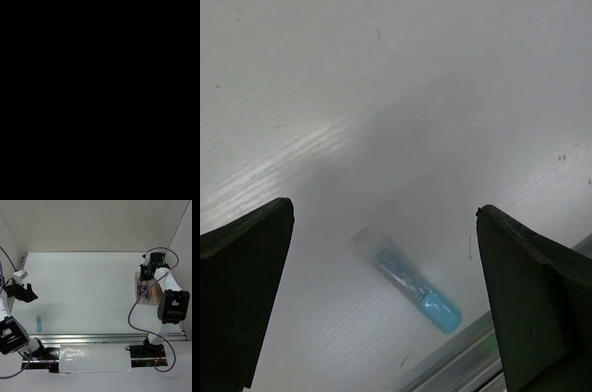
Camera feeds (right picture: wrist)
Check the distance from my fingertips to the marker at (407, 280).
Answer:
19.4 cm
